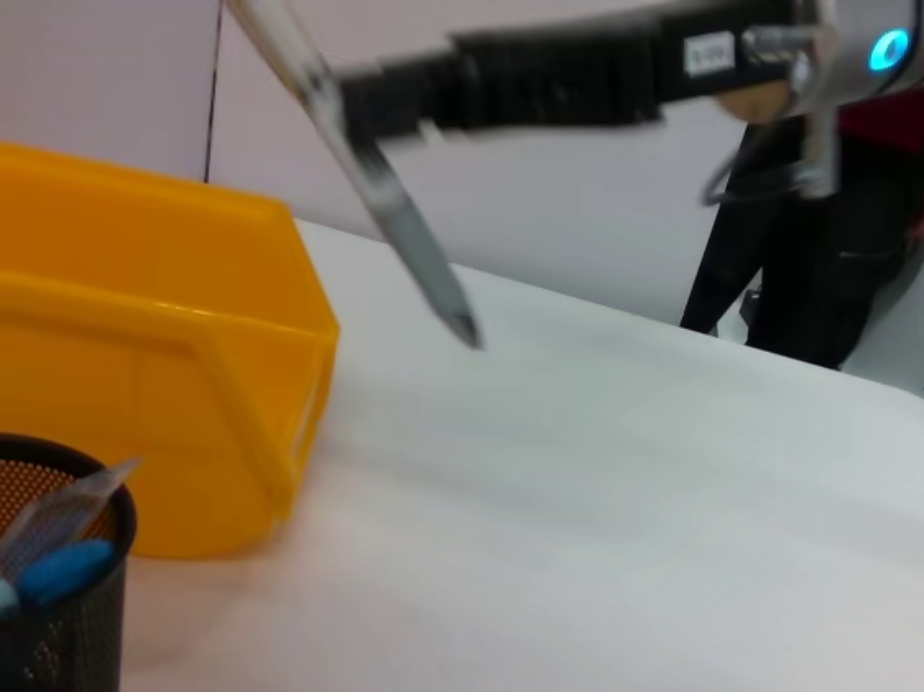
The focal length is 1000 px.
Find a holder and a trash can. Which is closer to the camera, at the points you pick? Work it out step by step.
Holder: at (58, 674), depth ≈ 26.5 cm
Trash can: at (148, 378), depth ≈ 36.8 cm
Depths: 26.5 < 36.8
Answer: holder
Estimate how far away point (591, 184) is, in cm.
77.7
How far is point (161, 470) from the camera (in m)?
0.391
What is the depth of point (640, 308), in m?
0.814
